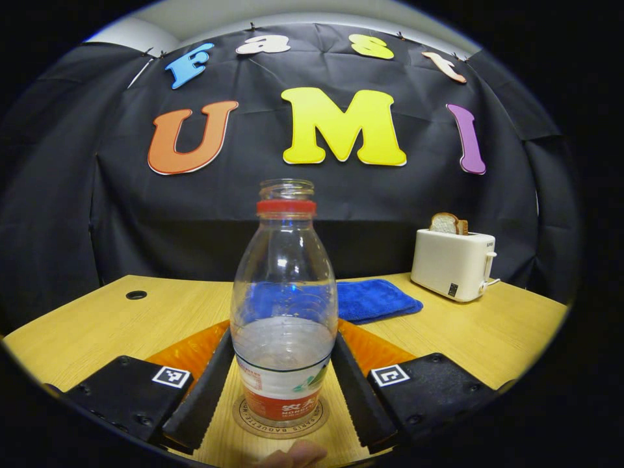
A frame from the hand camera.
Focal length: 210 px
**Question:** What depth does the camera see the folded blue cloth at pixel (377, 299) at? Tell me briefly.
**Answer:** About 355 millimeters.

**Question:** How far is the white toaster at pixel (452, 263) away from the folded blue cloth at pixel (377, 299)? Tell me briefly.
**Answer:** It's about 192 millimeters.

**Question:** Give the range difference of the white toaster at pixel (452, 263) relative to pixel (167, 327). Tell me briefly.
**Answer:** Approximately 133 millimeters.

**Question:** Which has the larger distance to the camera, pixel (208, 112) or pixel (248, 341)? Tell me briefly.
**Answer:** I think pixel (208, 112).

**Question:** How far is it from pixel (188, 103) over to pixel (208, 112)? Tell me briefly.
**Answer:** It's about 107 millimeters.

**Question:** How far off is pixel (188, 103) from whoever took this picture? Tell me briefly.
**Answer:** 446 millimeters, roughly.

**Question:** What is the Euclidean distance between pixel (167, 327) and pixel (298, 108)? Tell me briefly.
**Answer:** approx 634 millimeters

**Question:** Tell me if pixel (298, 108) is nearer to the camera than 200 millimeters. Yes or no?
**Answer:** No.

